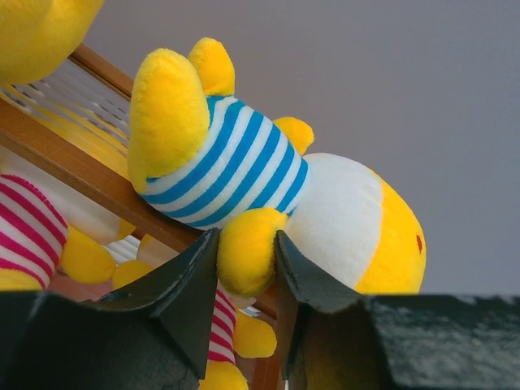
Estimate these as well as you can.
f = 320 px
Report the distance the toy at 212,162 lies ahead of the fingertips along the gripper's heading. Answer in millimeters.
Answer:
Close to 23 mm.
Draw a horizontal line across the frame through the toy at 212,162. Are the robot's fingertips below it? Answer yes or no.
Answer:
Yes.
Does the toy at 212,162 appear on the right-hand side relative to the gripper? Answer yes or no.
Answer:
no
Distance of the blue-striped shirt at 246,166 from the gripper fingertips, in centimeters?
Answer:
Close to 3.2 cm.
